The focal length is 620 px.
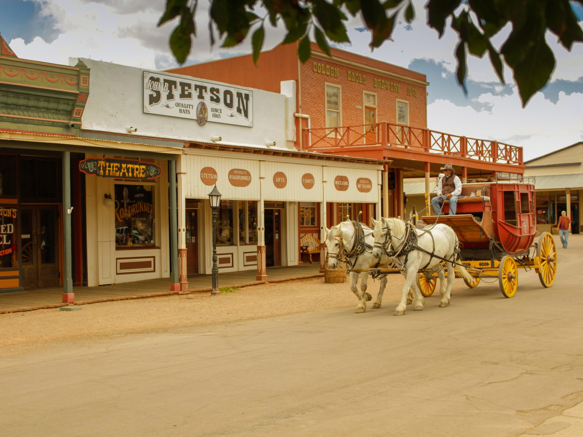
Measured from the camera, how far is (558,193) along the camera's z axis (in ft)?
146

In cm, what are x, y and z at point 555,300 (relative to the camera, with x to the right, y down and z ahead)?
(555, 172, 1319)

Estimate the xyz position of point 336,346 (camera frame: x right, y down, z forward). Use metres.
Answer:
(0.63, 1.80, 8.80)

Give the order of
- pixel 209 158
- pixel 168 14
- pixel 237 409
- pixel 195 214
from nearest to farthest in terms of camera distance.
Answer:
pixel 168 14 → pixel 237 409 → pixel 209 158 → pixel 195 214

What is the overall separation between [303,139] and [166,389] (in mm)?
18032

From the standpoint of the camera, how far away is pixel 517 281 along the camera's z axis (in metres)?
14.7

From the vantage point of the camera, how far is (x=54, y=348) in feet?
31.4

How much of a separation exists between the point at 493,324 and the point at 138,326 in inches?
249

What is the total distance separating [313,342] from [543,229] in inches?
1519

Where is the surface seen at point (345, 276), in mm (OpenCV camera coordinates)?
(1657, 1768, 19062)

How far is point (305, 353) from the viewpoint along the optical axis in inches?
330

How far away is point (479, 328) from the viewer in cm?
1000

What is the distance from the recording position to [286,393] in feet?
21.0

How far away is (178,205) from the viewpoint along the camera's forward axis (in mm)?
15930

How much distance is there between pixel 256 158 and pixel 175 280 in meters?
4.38

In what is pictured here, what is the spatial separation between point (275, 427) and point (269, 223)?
18.4 m

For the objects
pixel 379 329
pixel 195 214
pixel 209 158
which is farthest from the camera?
pixel 195 214

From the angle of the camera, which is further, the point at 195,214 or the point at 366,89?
the point at 366,89

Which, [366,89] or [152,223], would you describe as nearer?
[152,223]

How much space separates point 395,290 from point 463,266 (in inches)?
136

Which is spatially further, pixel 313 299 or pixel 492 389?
pixel 313 299

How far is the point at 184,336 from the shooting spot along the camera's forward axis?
10.3m

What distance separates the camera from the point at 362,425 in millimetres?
5413
